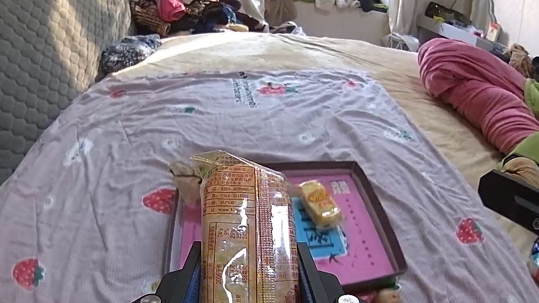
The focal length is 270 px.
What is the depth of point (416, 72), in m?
1.029
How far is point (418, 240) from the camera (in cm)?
36.1
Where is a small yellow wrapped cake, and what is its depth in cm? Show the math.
Pixel: (319, 204)
Endpoints: (302, 182), (336, 227)
Size in pixels = √((336 - 302)² + (227 - 182)²) = 56 px
True size ≈ 8.6 cm
Distance from the camera = focal length · true size / size in pixels = 270 · 8.6 / 56 = 41.5 cm
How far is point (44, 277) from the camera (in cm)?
28.7
